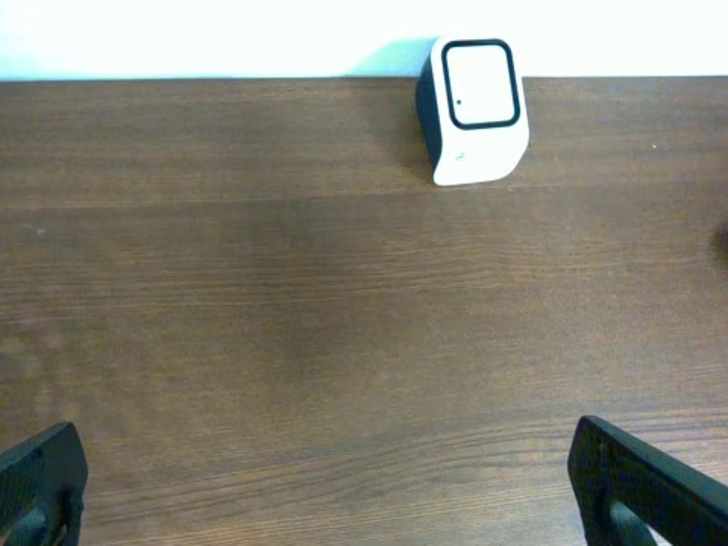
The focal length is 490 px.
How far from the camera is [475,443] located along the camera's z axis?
16.90 inches

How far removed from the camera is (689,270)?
537 millimetres

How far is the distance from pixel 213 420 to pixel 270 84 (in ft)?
1.137

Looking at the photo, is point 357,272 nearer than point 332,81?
Yes

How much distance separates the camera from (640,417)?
46.7cm

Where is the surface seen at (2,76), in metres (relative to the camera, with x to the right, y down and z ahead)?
(-0.361, -0.196, 0.464)

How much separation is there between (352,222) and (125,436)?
10.75 inches

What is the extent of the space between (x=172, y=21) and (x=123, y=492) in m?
0.408

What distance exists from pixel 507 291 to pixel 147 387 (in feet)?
1.109

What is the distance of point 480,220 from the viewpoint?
509mm

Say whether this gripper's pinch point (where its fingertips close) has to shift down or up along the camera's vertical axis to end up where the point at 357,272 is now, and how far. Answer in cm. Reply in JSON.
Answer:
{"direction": "up", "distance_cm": 3.5}

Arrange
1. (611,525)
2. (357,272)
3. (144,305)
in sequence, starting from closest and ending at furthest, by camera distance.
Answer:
(611,525), (144,305), (357,272)

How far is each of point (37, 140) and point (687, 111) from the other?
729 mm

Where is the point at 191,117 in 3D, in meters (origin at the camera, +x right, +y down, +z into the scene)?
(-0.175, -0.158, 0.488)

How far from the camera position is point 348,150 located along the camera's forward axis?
1.670 ft

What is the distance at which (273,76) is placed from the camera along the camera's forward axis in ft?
1.719

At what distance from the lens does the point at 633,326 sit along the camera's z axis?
1.638ft

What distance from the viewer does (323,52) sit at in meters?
0.506

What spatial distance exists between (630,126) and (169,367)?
569 millimetres

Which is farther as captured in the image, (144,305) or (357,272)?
(357,272)

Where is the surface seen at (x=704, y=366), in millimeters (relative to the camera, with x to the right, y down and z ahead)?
(332, 91, 499)

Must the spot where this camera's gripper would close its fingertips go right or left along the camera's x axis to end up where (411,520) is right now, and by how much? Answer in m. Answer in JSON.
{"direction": "right", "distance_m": 0.045}

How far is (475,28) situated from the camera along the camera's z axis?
508mm

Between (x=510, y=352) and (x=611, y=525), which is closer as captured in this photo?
(x=611, y=525)

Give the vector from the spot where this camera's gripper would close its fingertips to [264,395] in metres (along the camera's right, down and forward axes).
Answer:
(-0.077, 0.069, 0.315)

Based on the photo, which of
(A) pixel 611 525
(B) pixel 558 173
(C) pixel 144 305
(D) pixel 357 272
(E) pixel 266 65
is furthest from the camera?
(B) pixel 558 173

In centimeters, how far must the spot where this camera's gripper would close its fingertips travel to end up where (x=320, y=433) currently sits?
32.9
